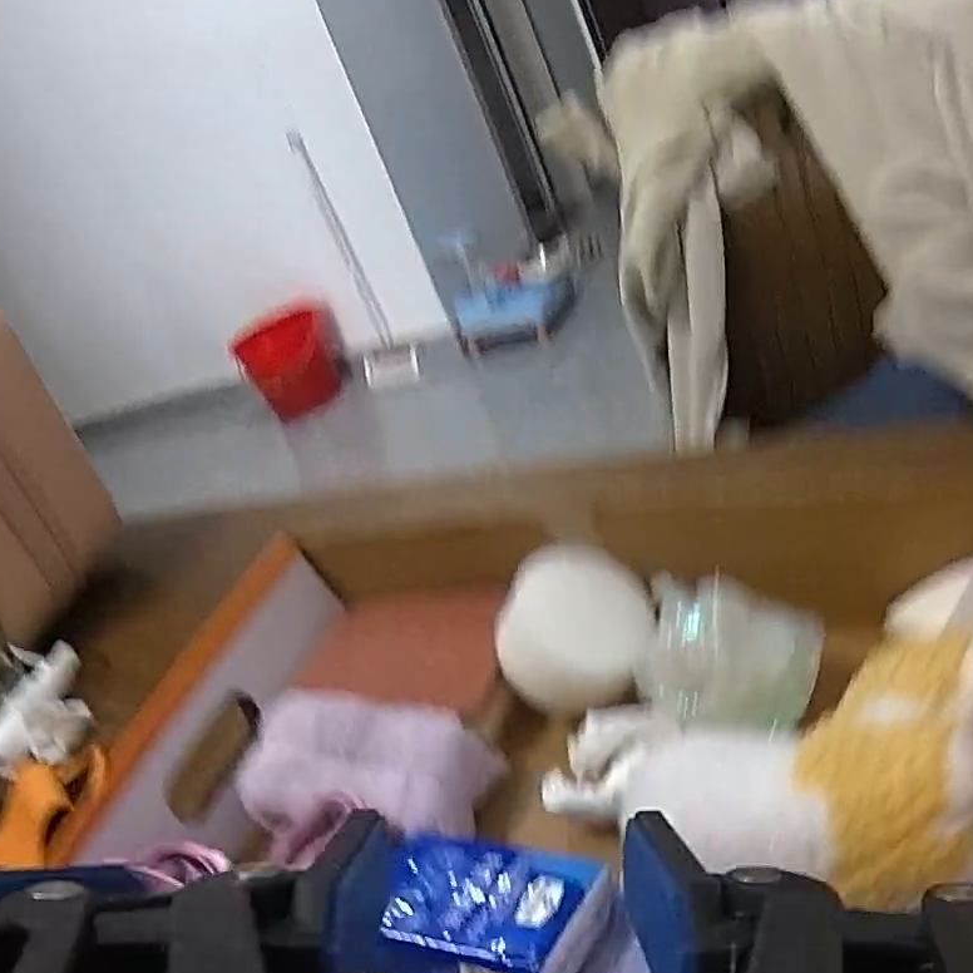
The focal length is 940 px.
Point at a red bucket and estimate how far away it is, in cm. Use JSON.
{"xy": [286, 350], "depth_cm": 285.1}
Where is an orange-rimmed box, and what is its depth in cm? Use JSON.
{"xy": [835, 548], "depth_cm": 34.5}
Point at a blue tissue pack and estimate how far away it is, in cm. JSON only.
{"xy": [480, 927], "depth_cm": 26.4}
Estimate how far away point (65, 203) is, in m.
2.853
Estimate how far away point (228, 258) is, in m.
2.836
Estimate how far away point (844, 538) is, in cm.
34.1
